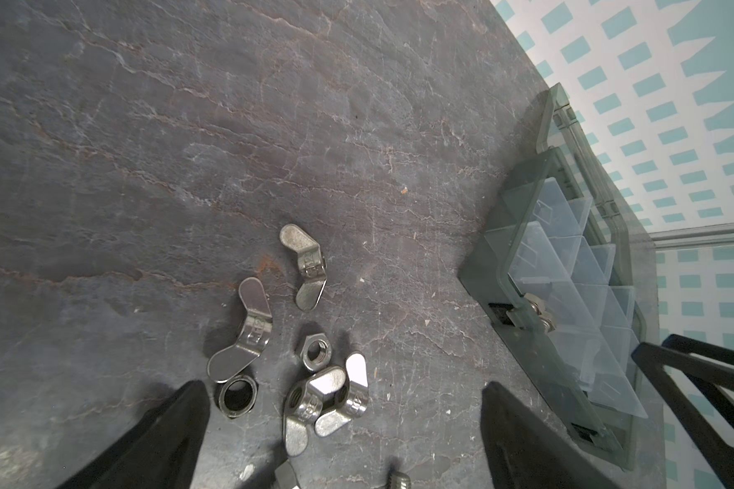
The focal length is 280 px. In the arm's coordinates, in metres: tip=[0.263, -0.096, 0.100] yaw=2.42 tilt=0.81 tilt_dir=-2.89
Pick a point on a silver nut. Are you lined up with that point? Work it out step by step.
Silver nut: at (315, 349)
Where the gripper would land if lowered straight down: (260, 352)
Gap right in the image ≈ 0.037 m
Gap up in the image ≈ -0.002 m
Image right, in the arm's axes = (cos(yaw), sin(yaw)) = (cos(2.42), sin(2.42)) = (-0.751, 0.661)
Image up, in the arm's axes = (-sin(yaw), cos(yaw)) = (-0.661, -0.751)
Move = gap right * image right + gap up * image up = 0.037 * (-0.751, 0.661) + (-0.002) * (-0.661, -0.751) = (-0.026, 0.026) m
New position = tip + move = (0.263, -0.096) + (-0.026, 0.026) = (0.237, -0.070) m
Distance to move = sqrt((-0.026)^2 + 0.026^2) = 0.037 m
Lined up (within 0.02 m)? 0.037 >= 0.02, so no
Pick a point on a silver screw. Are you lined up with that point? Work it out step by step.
Silver screw: at (398, 479)
Where the gripper would land if lowered straight down: (260, 352)
Gap right in the image ≈ 0.100 m
Gap up in the image ≈ -0.089 m
Image right, in the arm's axes = (cos(yaw), sin(yaw)) = (cos(2.42), sin(2.42)) = (-0.751, 0.661)
Image up, in the arm's axes = (-sin(yaw), cos(yaw)) = (-0.661, -0.751)
Move = gap right * image right + gap up * image up = 0.100 * (-0.751, 0.661) + (-0.089) * (-0.661, -0.751) = (-0.016, 0.133) m
New position = tip + move = (0.263, -0.096) + (-0.016, 0.133) = (0.247, 0.037) m
Distance to move = sqrt((-0.016)^2 + 0.133^2) = 0.134 m
Lined up (within 0.02 m)? 0.134 >= 0.02, so no
